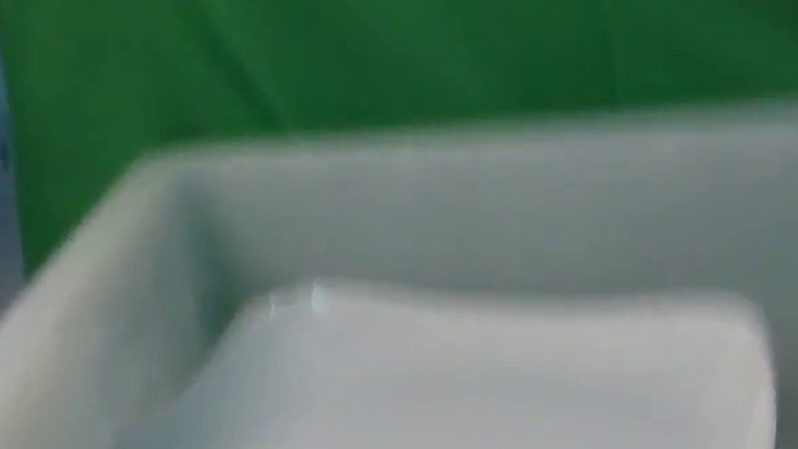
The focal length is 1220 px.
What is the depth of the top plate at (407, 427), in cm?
46.3
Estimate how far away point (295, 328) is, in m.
0.581
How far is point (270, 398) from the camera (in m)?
0.530
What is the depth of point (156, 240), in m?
0.535
